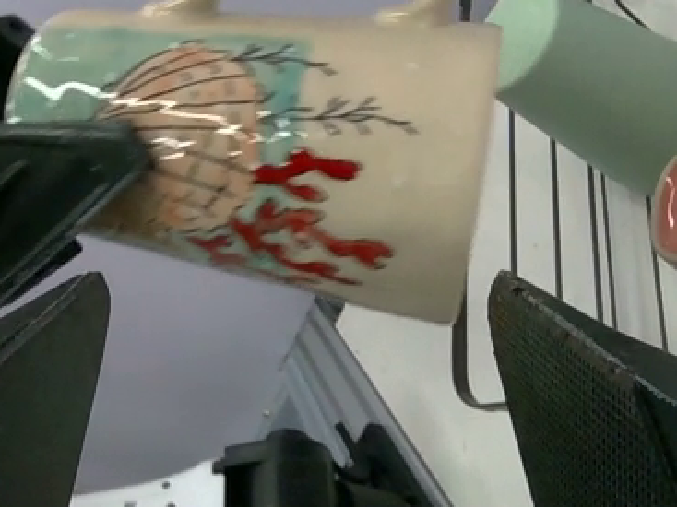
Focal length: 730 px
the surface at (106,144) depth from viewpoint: 18.7 cm.
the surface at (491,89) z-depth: 18.6 cm.
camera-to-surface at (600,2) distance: 54.4 cm.
